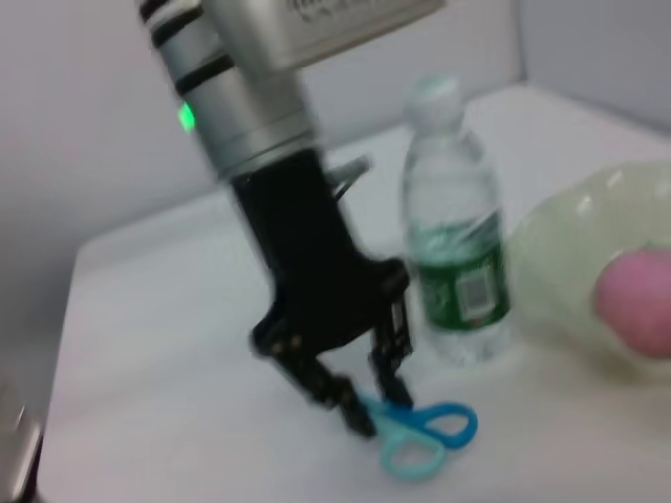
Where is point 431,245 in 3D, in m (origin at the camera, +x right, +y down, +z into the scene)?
(0.053, -0.004, 0.379)

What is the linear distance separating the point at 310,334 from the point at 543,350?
172 millimetres

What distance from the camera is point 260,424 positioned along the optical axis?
1.383ft

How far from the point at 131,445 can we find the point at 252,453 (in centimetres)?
9.3

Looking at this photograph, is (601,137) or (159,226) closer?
(601,137)

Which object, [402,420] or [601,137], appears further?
[601,137]

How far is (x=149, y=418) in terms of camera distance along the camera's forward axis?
17.96 inches

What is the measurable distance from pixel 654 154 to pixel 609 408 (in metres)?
0.319

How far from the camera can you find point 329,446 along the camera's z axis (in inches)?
15.35

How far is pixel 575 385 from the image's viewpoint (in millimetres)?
382

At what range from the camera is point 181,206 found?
0.777 metres

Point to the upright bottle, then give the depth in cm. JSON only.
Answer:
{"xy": [457, 252], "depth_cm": 37.6}

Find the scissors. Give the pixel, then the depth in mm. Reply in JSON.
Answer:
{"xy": [421, 436], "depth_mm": 372}

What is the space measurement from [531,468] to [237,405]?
202mm

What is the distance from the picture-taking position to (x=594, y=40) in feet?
2.205

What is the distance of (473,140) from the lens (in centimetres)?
37.1

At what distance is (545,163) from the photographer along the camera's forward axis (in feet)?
2.066

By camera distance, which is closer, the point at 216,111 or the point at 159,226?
the point at 216,111

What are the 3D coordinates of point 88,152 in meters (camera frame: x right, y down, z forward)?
(-0.288, -0.114, 0.726)
